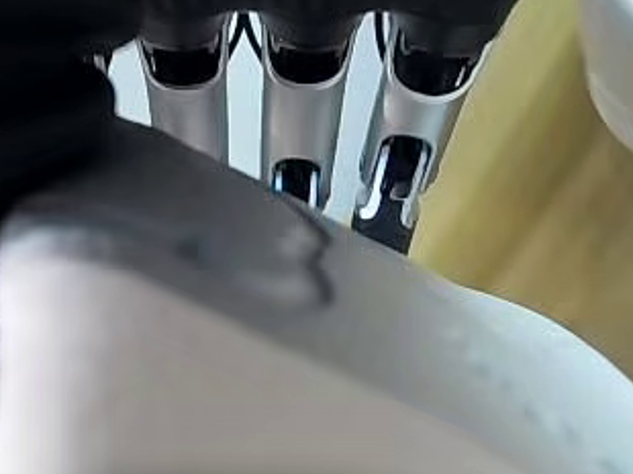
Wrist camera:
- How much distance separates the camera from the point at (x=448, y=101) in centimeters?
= 12.7
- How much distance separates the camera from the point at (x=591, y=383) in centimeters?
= 8.1
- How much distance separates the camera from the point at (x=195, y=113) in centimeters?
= 12.2
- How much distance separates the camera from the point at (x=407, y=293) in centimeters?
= 7.9
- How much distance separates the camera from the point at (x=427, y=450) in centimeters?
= 6.1
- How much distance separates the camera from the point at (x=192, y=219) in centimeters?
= 6.9
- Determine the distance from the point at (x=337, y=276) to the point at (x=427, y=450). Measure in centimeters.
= 2.2
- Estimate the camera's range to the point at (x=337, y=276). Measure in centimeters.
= 7.4
